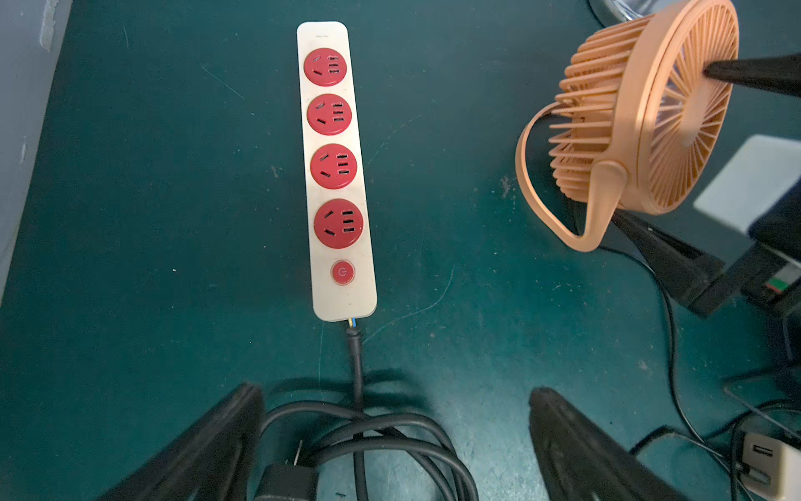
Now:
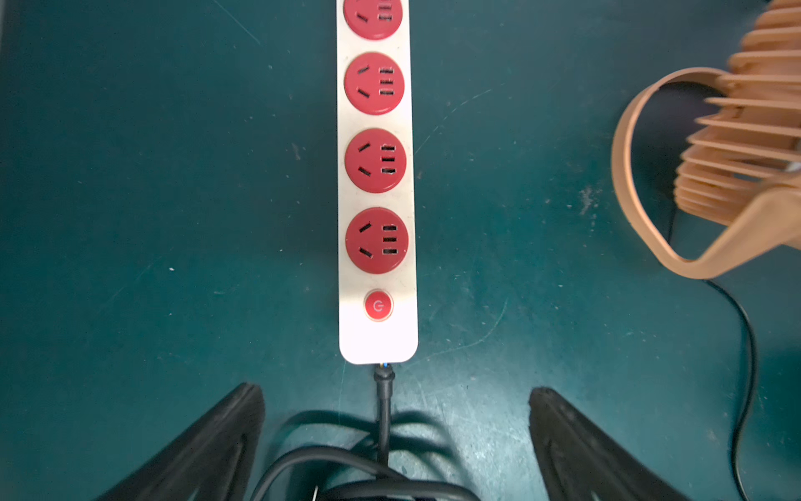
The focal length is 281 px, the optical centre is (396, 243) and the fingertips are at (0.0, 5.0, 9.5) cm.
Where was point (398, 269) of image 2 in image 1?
[356, 243]
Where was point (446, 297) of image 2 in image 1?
[402, 271]
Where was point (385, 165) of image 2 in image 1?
[341, 169]
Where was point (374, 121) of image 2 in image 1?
[330, 139]
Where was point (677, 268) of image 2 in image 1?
[571, 243]
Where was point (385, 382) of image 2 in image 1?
[355, 339]
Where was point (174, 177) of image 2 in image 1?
[176, 199]
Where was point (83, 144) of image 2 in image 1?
[104, 181]
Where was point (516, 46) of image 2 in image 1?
[436, 84]
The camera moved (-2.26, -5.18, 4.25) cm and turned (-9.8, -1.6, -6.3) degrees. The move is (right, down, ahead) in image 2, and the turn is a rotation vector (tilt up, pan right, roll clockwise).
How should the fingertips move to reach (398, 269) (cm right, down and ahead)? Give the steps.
Match in image 1: (356, 243)
Lens distortion: small
Without the rotation = (356, 243) rotated by (9.8, 1.6, 6.3) degrees = (366, 191)
Shift in y = 191 − 269 = -78 px
Pixels from centre = 191 − 243 = -52 px
Depth = (focal length × move down − pixels from centre × move ahead) ÷ shift = (281 × (-5.18) − (-52) × 4.25) ÷ (-78) = (-1455.58 − (-221)) ÷ (-78) = -1234.58 ÷ (-78) = 15.8 cm
Right of the camera = (x − centre x) × depth ÷ focal length = (398 − 396) × 15.8 ÷ 281 = 0.1 cm
Down from the camera = (y − centre y) × depth ÷ focal length = (269 − 243) × 15.8 ÷ 281 = 1.5 cm
Offset = (right, down, depth) − fingertips = (0.1, 1.5, 15.8) − (0.0, 5.0, 9.5) = (0.1, -3.5, 6.3) cm
Is that point where the fingertips would close? no
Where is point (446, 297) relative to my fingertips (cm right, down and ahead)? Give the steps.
Match in image 1: (402, 271)
Lens distortion: small
Without the rotation = (402, 271) rotated by (9.8, 1.6, 6.3) degrees = (409, 224)
Shift in y = 224 − 297 = -73 px
Pixels from centre = 224 − 243 = -19 px
Depth = (focal length × move down − pixels from centre × move ahead) ÷ shift = (281 × (-5.18) − (-19) × 4.25) ÷ (-73) = (-1455.58 − (-80.75)) ÷ (-73) = -1374.83 ÷ (-73) = 18.8 cm
Right of the camera ≈ 3.3 cm
Down from the camera ≈ 3.4 cm
Offset = (right, down, depth) − fingertips = (3.3, 3.4, 18.8) − (0.0, 5.0, 9.5) = (3.3, -1.6, 9.3) cm
Is that point where the fingertips would close? no
